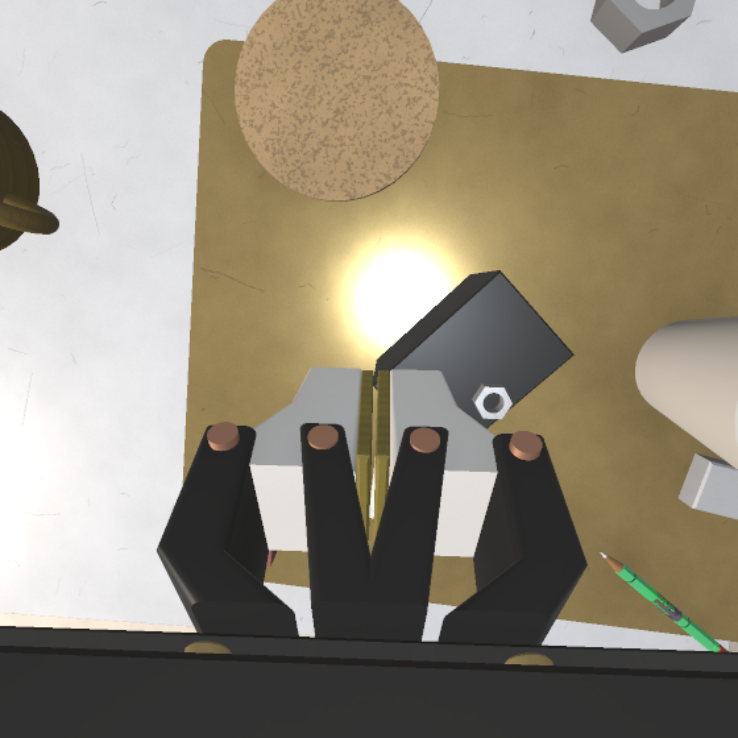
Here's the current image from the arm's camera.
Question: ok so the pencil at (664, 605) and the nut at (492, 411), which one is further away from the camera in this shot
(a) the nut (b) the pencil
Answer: b

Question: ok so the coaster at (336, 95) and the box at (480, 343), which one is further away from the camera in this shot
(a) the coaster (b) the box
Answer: a

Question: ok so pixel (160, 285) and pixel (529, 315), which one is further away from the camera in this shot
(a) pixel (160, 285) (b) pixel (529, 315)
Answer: a

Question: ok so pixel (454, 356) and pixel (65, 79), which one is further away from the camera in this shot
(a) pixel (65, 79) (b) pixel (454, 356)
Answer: a

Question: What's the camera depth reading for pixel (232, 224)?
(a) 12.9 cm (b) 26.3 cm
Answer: b

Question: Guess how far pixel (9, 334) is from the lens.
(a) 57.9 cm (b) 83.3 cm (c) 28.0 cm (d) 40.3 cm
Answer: c

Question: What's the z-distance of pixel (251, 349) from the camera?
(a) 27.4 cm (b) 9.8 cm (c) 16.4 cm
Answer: a

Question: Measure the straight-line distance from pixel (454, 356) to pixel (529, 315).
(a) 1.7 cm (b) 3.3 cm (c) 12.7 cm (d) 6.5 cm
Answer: b

